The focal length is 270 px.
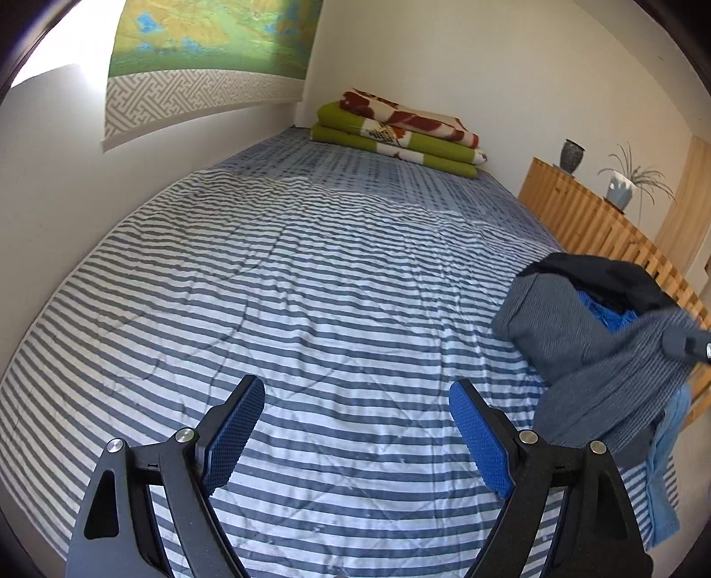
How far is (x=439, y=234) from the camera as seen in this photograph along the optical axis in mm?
617

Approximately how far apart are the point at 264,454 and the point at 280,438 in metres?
0.03

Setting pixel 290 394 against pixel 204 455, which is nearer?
pixel 204 455

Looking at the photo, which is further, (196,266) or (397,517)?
(196,266)

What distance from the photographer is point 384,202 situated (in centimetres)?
70.4

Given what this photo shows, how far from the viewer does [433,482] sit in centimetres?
23.9

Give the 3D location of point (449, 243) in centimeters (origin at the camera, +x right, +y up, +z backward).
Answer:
(21.2, 14.7, -59.7)

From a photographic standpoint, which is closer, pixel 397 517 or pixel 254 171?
pixel 397 517

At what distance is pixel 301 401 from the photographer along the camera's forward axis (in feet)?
0.93

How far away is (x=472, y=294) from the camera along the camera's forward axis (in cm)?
47.8

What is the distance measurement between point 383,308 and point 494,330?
0.18 meters

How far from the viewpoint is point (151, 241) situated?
426 mm

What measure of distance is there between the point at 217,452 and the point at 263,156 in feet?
3.61

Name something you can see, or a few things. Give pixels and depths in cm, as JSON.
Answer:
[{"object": "striped bed", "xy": [311, 276], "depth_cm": 44.1}, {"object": "wooden slatted rail", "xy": [578, 214], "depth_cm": 78.3}]

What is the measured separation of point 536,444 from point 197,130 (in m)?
0.97

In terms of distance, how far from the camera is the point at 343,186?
783 millimetres

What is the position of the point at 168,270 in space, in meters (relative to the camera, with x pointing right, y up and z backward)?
(-0.325, 0.063, -0.384)

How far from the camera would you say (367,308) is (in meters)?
0.41
